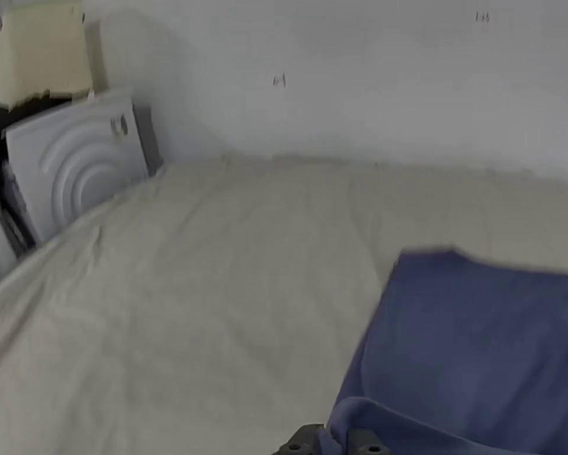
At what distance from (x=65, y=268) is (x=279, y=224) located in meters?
0.453

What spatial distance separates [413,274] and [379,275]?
0.148ft

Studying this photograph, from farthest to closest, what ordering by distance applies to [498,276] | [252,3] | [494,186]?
[252,3], [494,186], [498,276]

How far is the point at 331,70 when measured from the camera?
0.997 meters

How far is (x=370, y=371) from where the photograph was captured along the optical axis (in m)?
0.283

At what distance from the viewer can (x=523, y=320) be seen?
0.974 ft

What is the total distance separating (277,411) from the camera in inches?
10.67

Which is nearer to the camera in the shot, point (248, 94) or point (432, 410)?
point (432, 410)

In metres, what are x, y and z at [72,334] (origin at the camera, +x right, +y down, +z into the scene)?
(-0.316, 0.139, 0.416)

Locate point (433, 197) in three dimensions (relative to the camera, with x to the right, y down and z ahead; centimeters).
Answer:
(30.8, -7.0, 65.2)

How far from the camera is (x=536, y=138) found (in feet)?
2.620

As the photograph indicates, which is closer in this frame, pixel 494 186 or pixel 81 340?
pixel 81 340

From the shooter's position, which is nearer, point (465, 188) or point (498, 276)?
point (498, 276)

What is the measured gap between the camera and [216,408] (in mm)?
284

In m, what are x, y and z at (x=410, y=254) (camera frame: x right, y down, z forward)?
(0.180, 0.036, 0.454)

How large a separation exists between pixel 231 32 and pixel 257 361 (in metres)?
1.125

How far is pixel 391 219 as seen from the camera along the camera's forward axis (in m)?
0.576

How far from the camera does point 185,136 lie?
1350 mm

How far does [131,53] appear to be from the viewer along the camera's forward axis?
1270mm

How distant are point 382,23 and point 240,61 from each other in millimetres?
495

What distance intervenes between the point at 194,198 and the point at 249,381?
591 mm

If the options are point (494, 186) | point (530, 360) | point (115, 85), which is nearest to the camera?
point (530, 360)

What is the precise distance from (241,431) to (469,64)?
103.3cm
